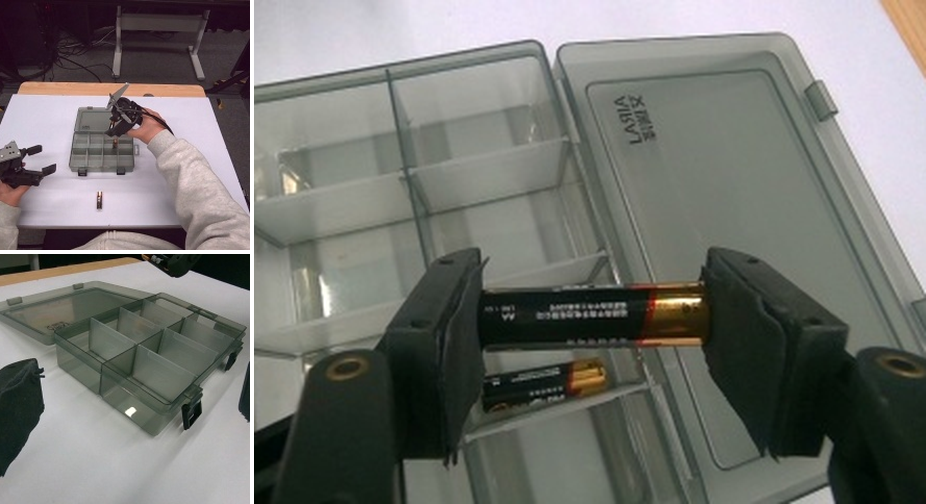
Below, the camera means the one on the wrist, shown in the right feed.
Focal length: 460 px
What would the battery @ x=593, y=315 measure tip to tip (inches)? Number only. 1.7
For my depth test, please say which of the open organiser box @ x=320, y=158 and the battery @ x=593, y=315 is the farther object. open organiser box
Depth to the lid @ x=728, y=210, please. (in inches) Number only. 8.6
